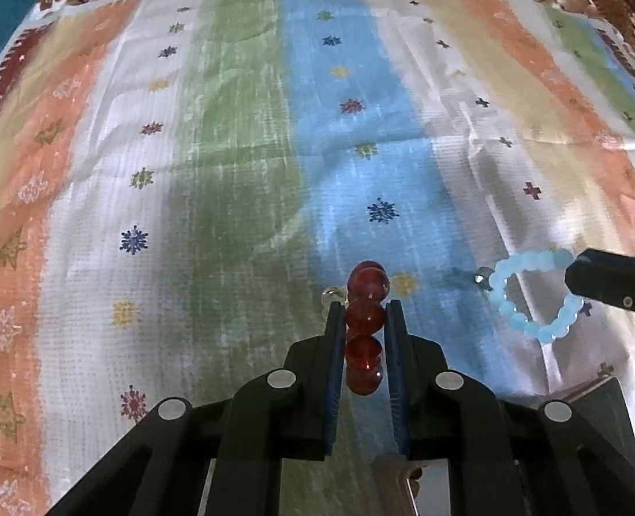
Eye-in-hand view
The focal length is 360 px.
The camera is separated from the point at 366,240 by 9.9 in.
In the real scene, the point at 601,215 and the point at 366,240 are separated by 9.7 in, point to point.
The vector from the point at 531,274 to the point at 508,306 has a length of 1.6 in.
